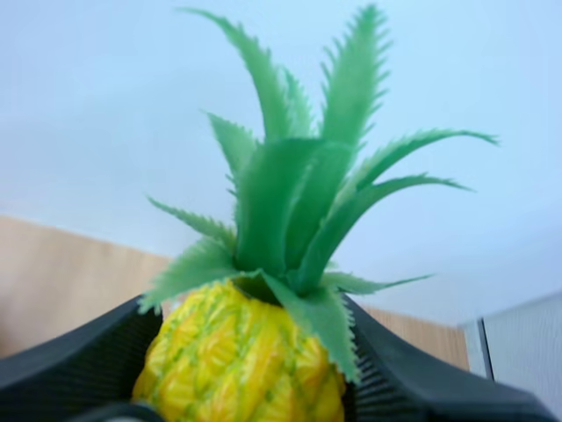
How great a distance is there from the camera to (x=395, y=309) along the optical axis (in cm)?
50.0

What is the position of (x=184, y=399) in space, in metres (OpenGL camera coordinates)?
(-0.022, -0.042, -0.077)

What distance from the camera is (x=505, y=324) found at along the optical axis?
473mm

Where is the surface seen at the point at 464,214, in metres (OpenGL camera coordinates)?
(0.157, 0.000, -0.293)

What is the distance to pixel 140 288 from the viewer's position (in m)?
0.44

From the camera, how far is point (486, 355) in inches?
19.46

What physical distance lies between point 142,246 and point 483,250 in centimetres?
40.7

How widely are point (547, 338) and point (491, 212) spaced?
25.3 cm

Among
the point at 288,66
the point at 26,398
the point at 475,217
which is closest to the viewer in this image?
the point at 26,398

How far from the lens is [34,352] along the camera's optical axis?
0.244 feet

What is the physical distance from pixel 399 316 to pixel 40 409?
0.52 m

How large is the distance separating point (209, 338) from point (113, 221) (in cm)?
37.9

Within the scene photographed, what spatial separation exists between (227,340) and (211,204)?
270 millimetres

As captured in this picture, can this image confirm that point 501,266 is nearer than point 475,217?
No

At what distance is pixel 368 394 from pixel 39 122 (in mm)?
323

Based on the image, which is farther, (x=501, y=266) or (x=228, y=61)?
(x=501, y=266)

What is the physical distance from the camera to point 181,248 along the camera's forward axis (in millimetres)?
443

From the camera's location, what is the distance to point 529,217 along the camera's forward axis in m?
0.28

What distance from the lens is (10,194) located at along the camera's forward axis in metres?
0.40

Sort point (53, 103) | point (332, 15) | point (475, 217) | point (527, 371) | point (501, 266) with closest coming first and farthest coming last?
point (332, 15)
point (53, 103)
point (475, 217)
point (501, 266)
point (527, 371)

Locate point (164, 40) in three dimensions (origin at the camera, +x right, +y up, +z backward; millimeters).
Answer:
(-70, 103, -200)

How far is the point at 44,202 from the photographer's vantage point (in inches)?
15.69

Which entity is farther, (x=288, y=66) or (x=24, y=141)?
(x=24, y=141)
